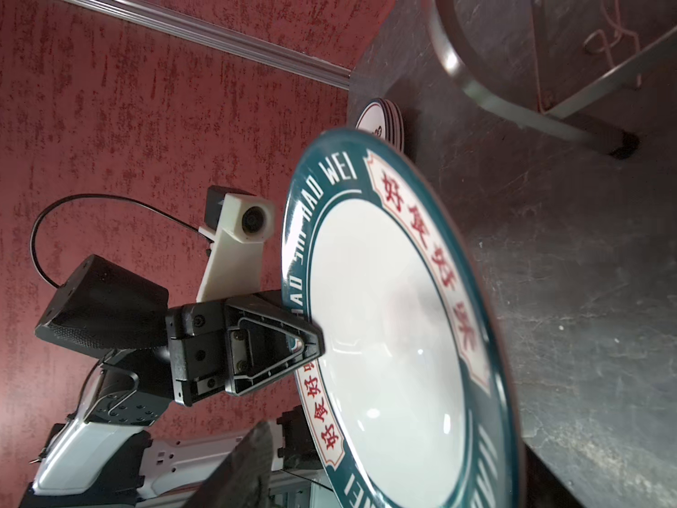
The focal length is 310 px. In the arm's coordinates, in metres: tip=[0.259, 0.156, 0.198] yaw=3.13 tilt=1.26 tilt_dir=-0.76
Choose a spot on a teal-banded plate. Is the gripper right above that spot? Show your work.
Teal-banded plate: at (409, 404)
Where the gripper would land: (459, 432)
Error right in the picture ≈ -0.036 m
Error up in the picture ≈ 0.004 m
Picture right, in the arm's axes = (cos(yaw), sin(yaw)) = (cos(3.13), sin(3.13)) = (-1.000, 0.012)
Picture up, in the arm's axes = (-sin(yaw), cos(yaw)) = (-0.012, -1.000)
Move = error right × picture right + error up × picture up = -0.036 × (-1.000, 0.012) + 0.004 × (-0.012, -1.000) = (0.036, -0.004) m
New position = tip + move = (0.259, 0.156) + (0.036, -0.004) = (0.295, 0.152) m
Length of the move = √(0.036² + (-0.004)²) = 0.036 m
Lined up (within 0.02 m)? 0.036 ≥ 0.02, so no
